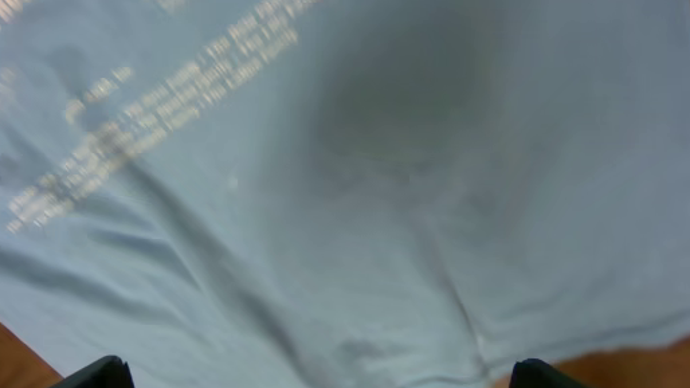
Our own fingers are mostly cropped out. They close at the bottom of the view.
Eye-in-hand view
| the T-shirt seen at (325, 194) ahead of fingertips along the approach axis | 162 millimeters |
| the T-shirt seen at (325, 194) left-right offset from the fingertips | right 2 millimeters |
